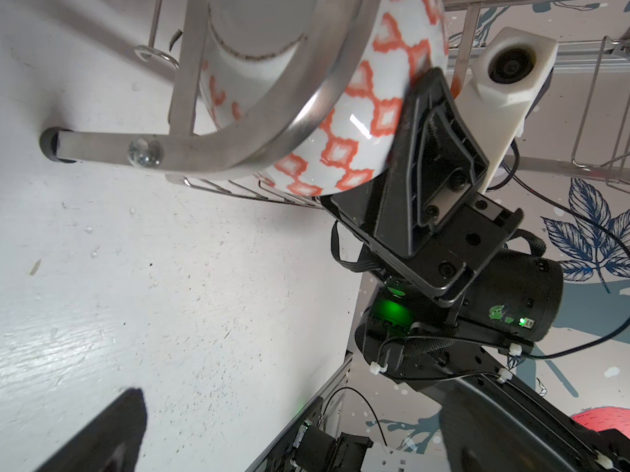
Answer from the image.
Is the robot's tool lined up with the red patterned bowl at (x=352, y=139), allowing 3 centimetres of error?
A) Yes B) No
=> B
what's the forward distance to the red patterned bowl at (x=352, y=139) from the fingertips along the tool axis
A) 10 centimetres B) 3 centimetres C) 5 centimetres D) 17 centimetres
=> C
